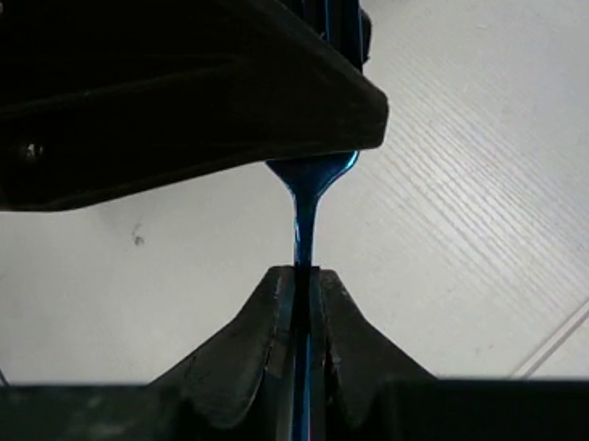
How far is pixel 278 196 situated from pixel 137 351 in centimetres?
14.5

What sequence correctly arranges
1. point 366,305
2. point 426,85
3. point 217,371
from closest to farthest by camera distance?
1. point 217,371
2. point 366,305
3. point 426,85

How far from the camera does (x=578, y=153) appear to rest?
40.0 cm

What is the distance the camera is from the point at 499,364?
1.235 ft

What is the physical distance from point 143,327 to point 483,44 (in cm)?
31.1

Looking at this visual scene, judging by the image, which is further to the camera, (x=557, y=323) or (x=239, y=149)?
(x=557, y=323)

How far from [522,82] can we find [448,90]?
0.162 ft

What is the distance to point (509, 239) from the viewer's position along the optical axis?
0.396m

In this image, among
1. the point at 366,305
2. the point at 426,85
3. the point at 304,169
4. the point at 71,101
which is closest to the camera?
the point at 71,101

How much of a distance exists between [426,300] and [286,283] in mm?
284

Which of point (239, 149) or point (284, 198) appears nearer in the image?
point (239, 149)

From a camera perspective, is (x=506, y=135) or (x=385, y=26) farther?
(x=385, y=26)

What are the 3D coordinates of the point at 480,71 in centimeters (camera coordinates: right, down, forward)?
(13.0, -10.4, 43.5)

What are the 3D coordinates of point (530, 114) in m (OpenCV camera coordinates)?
(0.157, -0.071, 0.416)

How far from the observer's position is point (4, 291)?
482 millimetres

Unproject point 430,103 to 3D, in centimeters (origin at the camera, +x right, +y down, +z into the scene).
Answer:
(9.5, -8.2, 43.7)

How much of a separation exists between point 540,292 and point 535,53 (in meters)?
0.166

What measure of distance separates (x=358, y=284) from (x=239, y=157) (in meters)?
0.291

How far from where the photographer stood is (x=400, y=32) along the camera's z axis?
0.460m

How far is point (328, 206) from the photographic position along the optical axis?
0.435 metres

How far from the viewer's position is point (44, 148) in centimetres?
12.0

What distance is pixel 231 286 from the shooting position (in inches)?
17.14

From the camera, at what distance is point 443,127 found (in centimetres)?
42.9
